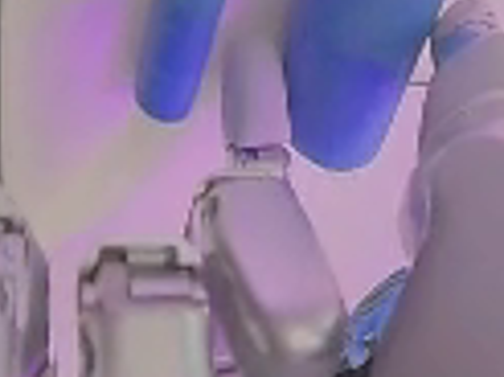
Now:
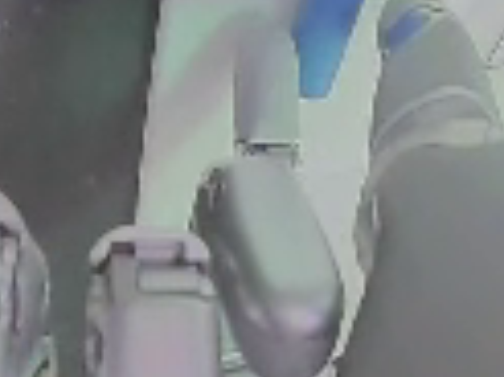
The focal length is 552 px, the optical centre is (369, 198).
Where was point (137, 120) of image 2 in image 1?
out of view
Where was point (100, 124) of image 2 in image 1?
out of view
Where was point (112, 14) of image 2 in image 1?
out of view
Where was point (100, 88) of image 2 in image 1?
out of view
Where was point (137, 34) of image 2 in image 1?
out of view
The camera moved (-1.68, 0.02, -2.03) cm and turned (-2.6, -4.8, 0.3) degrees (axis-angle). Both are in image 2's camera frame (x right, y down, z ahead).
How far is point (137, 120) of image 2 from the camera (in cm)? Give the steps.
In image 1: out of view, so can't triangulate
Depth by eye ≈ 13.3 cm
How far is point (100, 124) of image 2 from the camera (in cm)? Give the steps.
In image 1: out of view, so can't triangulate
Depth by eye ≈ 12.6 cm
